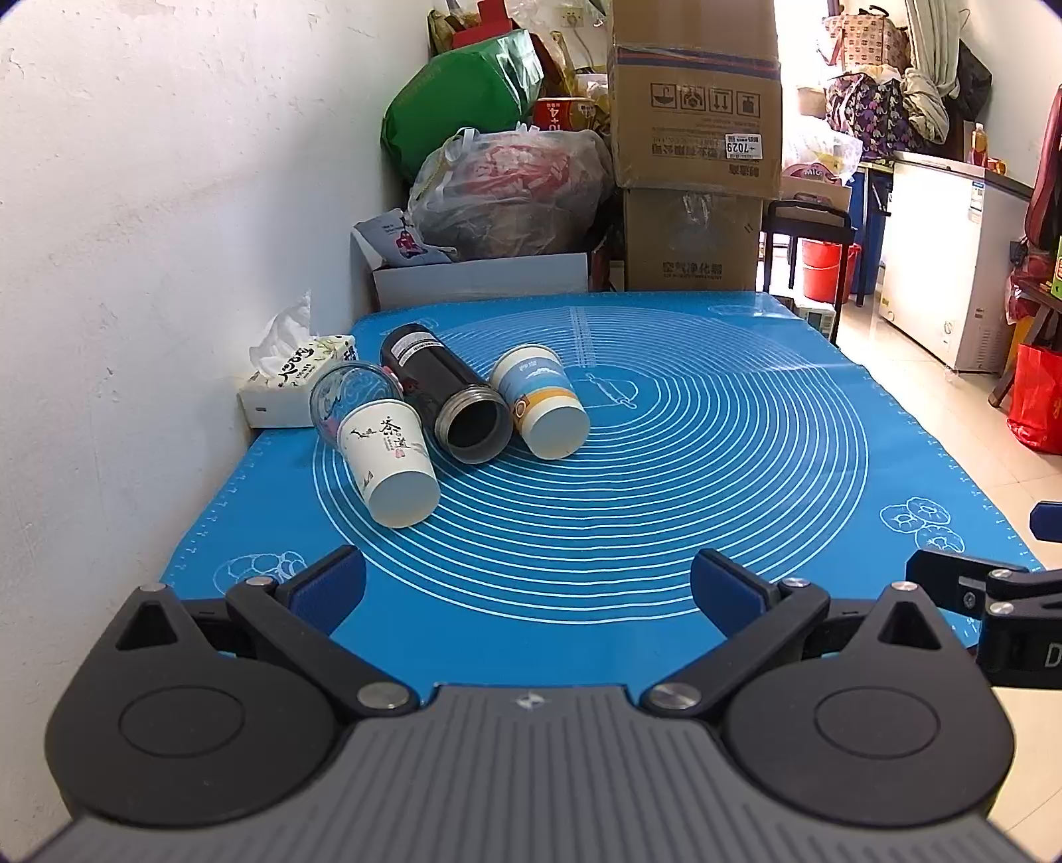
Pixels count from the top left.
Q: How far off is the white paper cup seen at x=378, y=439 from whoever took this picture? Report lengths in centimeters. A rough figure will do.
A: 33 centimeters
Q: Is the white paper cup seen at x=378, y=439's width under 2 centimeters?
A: no
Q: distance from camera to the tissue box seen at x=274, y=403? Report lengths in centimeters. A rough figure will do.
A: 45 centimeters
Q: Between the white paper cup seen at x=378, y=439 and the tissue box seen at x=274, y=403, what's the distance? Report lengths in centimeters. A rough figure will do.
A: 20 centimeters
